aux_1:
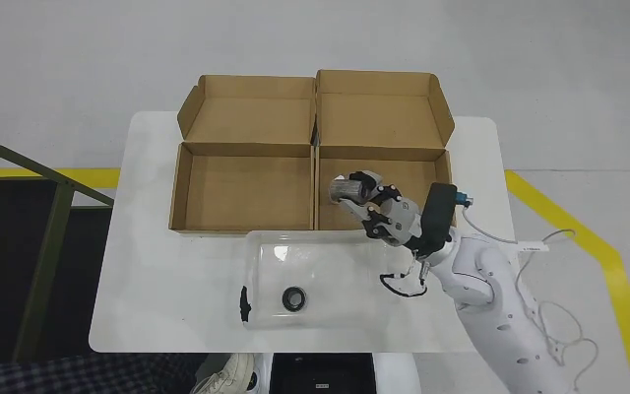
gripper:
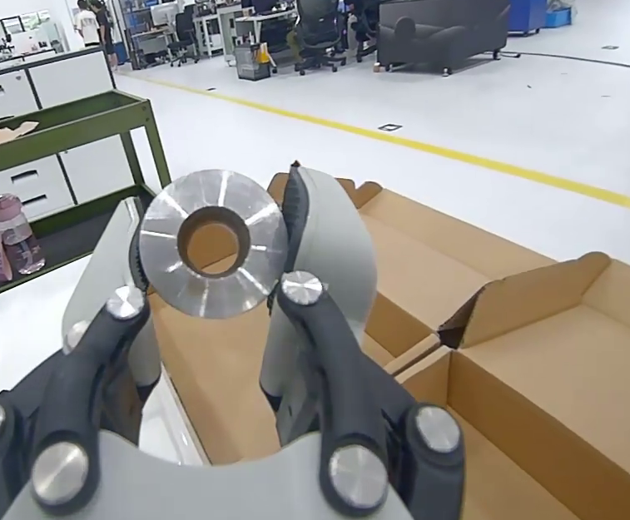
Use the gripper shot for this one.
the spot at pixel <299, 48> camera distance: 4.43 metres.
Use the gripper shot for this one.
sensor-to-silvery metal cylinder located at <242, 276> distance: 0.11 metres.
